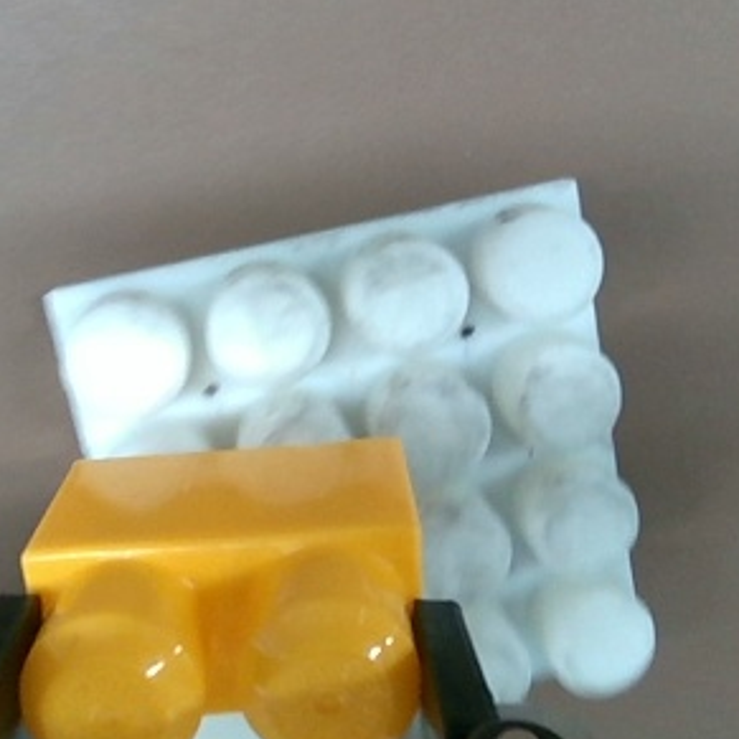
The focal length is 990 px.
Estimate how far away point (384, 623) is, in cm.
14.2
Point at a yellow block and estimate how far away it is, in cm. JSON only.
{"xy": [219, 580], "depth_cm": 15.6}
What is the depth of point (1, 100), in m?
0.223
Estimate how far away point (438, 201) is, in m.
0.238
